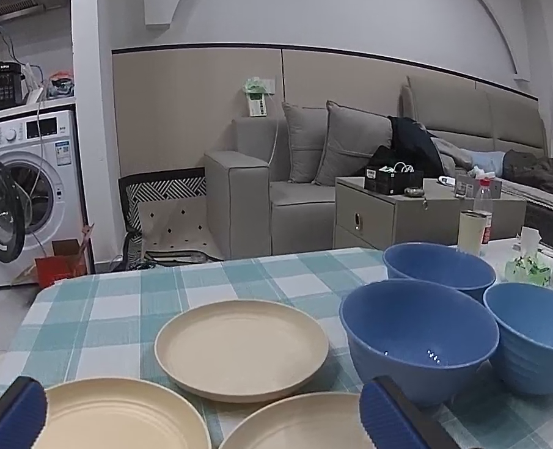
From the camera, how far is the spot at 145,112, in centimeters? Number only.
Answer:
208.9
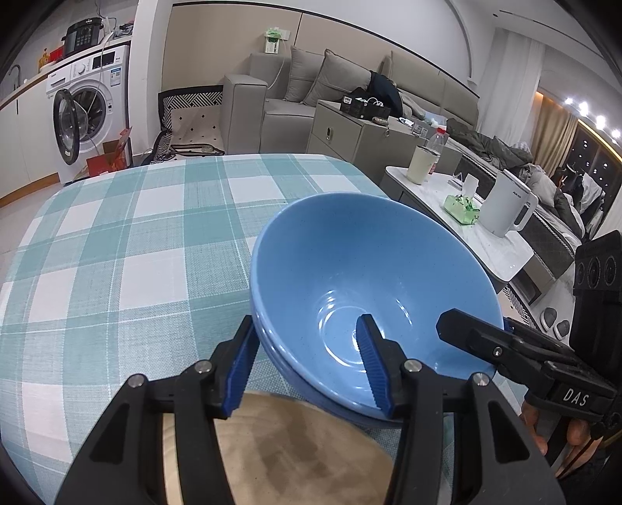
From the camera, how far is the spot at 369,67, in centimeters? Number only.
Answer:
167.4
